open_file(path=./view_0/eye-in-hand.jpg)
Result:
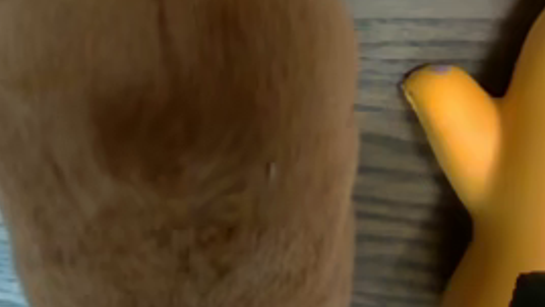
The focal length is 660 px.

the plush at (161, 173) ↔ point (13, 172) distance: 2.7cm.
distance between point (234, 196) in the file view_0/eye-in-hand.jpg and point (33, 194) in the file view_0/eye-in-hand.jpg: 3.3cm.
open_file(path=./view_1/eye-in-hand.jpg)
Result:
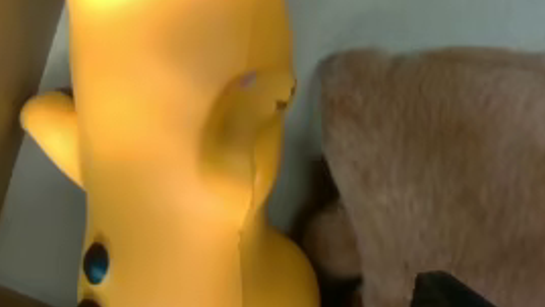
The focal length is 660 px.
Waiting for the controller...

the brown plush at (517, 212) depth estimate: 13.7cm.
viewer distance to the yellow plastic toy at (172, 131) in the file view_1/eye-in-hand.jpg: 15.2cm.
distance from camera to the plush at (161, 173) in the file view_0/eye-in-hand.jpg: 9.8cm.
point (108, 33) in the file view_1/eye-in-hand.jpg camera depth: 15.2cm.
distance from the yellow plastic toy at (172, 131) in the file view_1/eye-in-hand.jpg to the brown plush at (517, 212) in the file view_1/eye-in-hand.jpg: 7.4cm.
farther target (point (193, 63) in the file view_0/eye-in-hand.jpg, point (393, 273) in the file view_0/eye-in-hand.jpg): Point (393, 273) in the file view_0/eye-in-hand.jpg.
